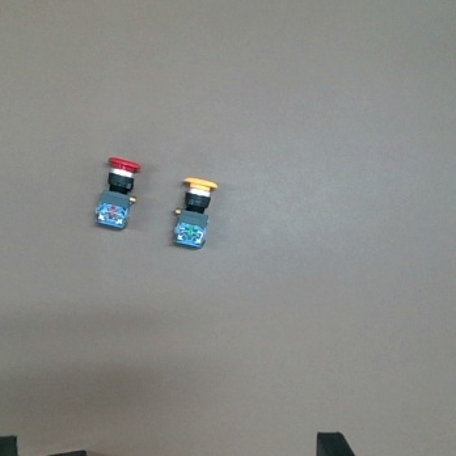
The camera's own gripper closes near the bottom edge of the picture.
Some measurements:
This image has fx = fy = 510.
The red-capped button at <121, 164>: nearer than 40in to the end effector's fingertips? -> Yes
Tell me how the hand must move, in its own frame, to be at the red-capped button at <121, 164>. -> 3.0in to the left, 4.6in up, 16.7in forward
